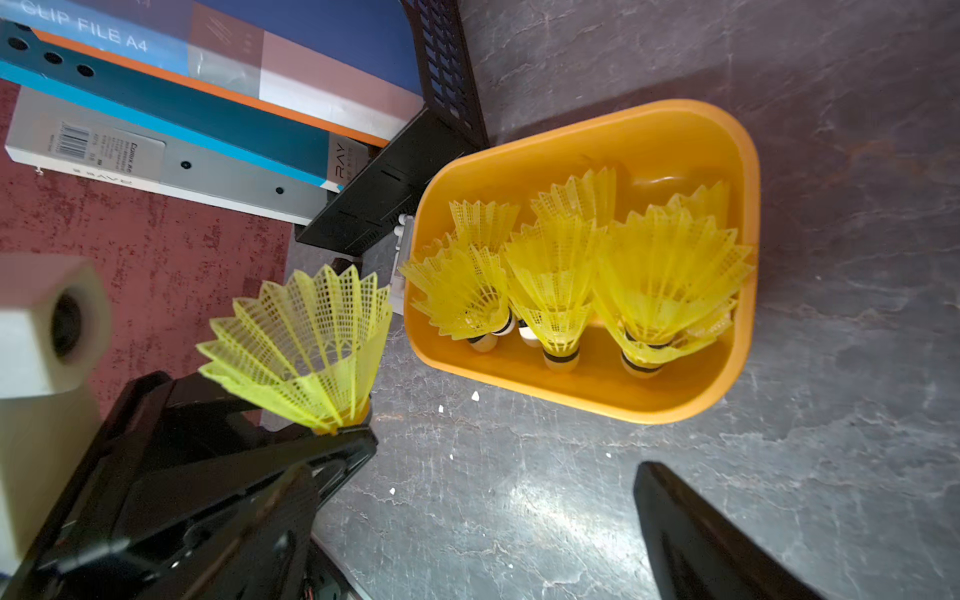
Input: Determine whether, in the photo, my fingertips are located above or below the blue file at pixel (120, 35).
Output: Below.
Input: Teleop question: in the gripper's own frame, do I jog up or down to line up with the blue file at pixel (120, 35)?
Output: Up.
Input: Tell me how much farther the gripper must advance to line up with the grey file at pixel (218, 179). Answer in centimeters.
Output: 31.4 cm.
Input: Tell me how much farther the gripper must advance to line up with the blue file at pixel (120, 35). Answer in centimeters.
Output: 19.8 cm.
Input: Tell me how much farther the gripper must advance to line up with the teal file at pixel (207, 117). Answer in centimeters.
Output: 26.1 cm.
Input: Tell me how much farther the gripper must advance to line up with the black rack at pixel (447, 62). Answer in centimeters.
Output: 34.9 cm.
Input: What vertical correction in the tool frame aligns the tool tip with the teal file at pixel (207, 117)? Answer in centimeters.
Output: 8.5 cm up.
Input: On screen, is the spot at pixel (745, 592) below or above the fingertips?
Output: Below.
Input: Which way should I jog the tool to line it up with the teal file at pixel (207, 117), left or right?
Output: Left.
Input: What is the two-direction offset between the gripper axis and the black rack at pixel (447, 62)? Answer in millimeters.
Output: 31 mm left, 132 mm up.
